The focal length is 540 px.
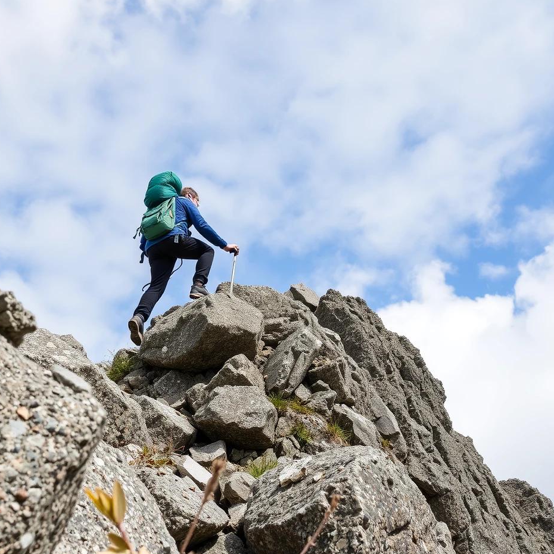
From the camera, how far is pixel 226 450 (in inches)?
340

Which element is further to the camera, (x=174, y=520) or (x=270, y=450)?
(x=270, y=450)

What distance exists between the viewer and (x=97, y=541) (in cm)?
428

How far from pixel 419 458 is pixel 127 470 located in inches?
346

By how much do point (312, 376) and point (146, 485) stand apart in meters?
5.87

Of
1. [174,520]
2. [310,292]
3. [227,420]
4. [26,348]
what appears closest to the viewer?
[174,520]

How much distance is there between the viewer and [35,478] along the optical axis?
2.50 meters

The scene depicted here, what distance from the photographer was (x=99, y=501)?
178 cm

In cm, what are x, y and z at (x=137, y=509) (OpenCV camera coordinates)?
(-129, 216, 505)

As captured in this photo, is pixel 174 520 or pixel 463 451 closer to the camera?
pixel 174 520

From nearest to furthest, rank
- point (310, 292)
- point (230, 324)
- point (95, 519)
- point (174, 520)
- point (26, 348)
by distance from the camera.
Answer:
1. point (95, 519)
2. point (174, 520)
3. point (26, 348)
4. point (230, 324)
5. point (310, 292)

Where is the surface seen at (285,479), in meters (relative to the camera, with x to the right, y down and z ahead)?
(0.09, 2.36, 6.31)

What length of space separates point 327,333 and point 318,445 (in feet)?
17.3

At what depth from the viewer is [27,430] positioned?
260 cm

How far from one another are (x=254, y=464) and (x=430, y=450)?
6489 mm

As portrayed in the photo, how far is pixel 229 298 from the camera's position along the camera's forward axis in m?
11.4

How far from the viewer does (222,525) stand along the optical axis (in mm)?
6174

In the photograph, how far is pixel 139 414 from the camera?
7144mm

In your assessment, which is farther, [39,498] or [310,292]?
[310,292]

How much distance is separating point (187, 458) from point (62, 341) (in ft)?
8.36

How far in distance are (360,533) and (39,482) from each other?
351cm

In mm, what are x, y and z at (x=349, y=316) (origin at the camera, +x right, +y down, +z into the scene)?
(2217, 1223, 16587)

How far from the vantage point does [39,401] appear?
9.05 ft
